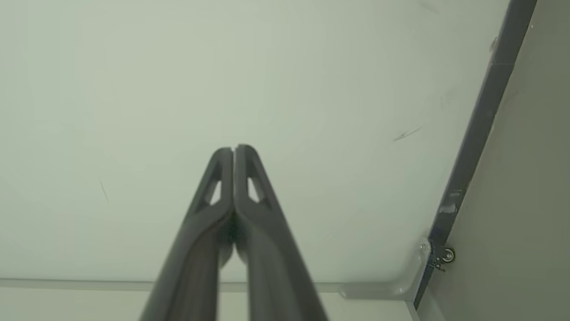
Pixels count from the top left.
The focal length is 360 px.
Input: Could you tell me how far apart pixel (300, 155) and pixel (158, 138) really are?
Output: 32.2 centimetres
Input: Distance from camera to pixel (418, 253) minus distance to pixel (476, 26): what is it?
Output: 29.9 centimetres
Input: What's the distance to pixel (158, 138) from the camera position?
Output: 76.3 centimetres
Input: How do pixel (486, 297) and pixel (25, 130) compare, which is closer to the camera?
Output: Pixel (25, 130)
